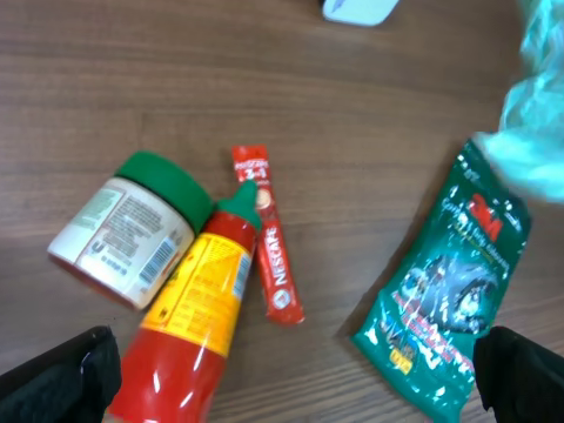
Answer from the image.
### Estimate the true distance between the spot at pixel (x=223, y=348) and the spot at pixel (x=188, y=400). Report lengths in centimeters.
~3.5 centimeters

### What distance separates the spot at pixel (x=387, y=105) from the camera? Report lengths in centimeters.
42.4 centimeters, roughly.

### Where along the depth axis is the spot at pixel (x=308, y=330), counting from the camera? Report lengths in centimeters.
Its depth is about 31.7 centimeters.

### Could you estimate how far the spot at pixel (x=223, y=348) is from the camera? Report lengths in centimeters.
The camera is 23.8 centimeters from the spot at pixel (x=223, y=348).

### Estimate the distance from the camera to the spot at pixel (x=188, y=400). Report lengths in centimeters.
I'd estimate 21.6 centimeters.

